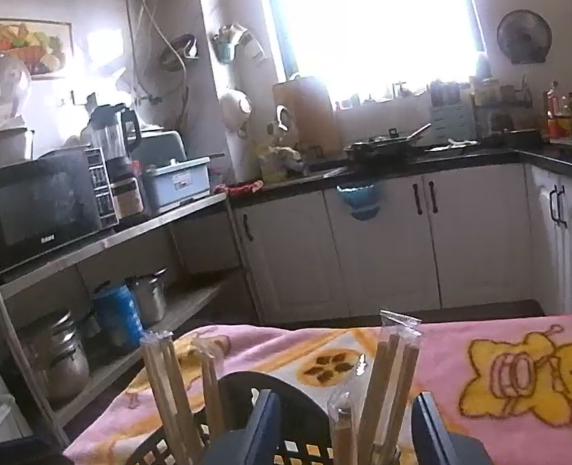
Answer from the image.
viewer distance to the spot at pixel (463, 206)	1.5 metres
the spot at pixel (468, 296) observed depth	1.6 metres
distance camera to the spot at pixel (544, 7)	1.6 metres
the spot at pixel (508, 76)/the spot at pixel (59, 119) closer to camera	the spot at pixel (59, 119)
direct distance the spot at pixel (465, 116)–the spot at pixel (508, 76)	0.3 metres
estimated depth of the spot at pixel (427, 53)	2.0 metres
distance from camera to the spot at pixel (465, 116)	1.9 metres
